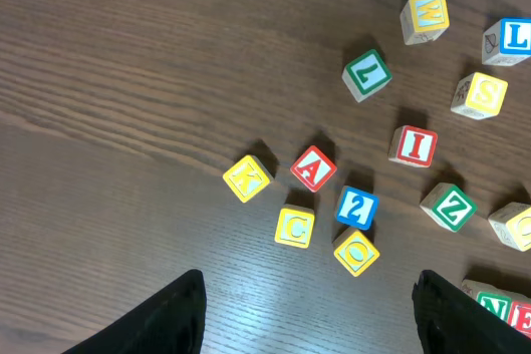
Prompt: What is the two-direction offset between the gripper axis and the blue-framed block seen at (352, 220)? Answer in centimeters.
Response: right by 3.9 cm and down by 8.5 cm

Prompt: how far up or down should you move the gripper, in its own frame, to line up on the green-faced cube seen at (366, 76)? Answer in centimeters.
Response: up by 2.5 cm

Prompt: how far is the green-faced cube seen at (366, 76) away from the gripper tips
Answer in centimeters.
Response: 21.8 cm

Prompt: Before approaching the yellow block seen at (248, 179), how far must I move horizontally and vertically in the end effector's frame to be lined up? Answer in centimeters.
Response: left by 4.9 cm and down by 5.3 cm

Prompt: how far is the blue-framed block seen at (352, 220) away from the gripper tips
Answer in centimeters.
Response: 18.5 cm

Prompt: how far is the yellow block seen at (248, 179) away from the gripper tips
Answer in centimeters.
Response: 19.0 cm

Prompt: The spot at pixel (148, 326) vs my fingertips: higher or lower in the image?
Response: lower

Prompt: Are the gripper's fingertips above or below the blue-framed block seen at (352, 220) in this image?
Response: below

